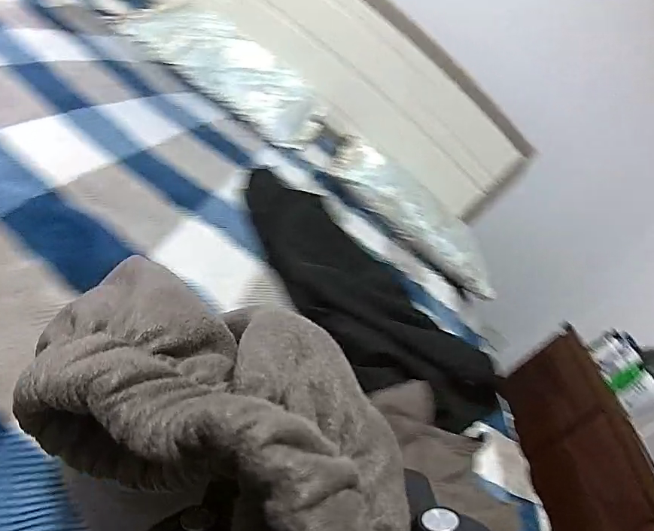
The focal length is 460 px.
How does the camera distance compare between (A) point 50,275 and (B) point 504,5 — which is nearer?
(A) point 50,275

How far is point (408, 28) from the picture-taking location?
157.7cm

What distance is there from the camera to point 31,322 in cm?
37.6

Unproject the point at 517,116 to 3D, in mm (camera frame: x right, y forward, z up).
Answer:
(766, 1715, 623)

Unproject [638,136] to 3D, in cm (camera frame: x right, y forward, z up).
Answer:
(139.4, 170.2, 63.3)

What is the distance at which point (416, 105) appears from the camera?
5.596 ft

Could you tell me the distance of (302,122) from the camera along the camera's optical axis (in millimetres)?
1485

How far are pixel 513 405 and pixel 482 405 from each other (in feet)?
2.66

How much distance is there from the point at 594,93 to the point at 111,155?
72.47 inches

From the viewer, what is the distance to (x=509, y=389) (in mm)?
1514

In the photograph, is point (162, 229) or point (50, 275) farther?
point (162, 229)

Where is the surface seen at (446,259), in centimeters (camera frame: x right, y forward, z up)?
(40.0, 152.3, 2.7)

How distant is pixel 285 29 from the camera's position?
5.169 ft

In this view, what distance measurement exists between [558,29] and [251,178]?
1473 millimetres

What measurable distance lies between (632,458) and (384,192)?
108.5 cm

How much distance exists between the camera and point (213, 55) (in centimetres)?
136.6

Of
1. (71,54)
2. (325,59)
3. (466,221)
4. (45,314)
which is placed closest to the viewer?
(45,314)

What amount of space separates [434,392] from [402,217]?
84.7 centimetres

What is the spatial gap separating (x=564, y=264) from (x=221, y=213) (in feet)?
5.84

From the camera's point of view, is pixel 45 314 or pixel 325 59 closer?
pixel 45 314

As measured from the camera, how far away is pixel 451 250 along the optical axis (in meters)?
1.53

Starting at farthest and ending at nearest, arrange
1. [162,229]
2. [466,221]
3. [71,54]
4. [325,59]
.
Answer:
[466,221]
[325,59]
[71,54]
[162,229]

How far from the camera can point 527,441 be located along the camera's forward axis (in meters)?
1.30
